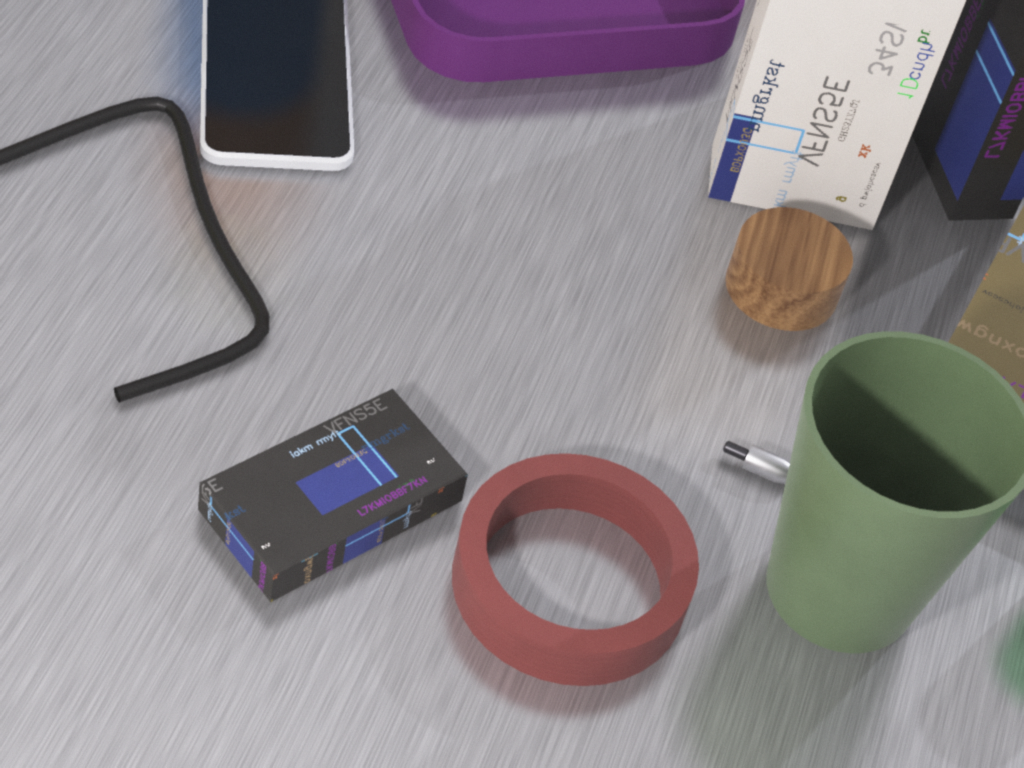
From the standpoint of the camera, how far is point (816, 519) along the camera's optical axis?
78.7 centimetres

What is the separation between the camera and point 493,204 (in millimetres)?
979

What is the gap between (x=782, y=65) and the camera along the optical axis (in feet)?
3.075

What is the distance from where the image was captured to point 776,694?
0.825 metres

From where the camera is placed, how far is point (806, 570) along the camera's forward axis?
813 mm

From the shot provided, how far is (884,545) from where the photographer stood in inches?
30.36

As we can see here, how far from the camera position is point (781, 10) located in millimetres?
914

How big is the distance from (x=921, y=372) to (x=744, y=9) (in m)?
0.349

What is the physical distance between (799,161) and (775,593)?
0.234 metres

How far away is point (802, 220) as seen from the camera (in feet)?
3.169

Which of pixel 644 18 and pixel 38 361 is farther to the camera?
pixel 644 18

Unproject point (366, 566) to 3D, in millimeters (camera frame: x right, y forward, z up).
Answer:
(-59, 835, -74)

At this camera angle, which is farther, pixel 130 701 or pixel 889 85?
pixel 889 85

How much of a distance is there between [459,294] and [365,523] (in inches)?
6.06

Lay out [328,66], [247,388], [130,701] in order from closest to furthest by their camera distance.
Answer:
[130,701] → [247,388] → [328,66]

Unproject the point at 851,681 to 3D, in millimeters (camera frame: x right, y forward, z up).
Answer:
(137, 835, -120)

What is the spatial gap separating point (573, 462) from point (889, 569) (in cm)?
14.3
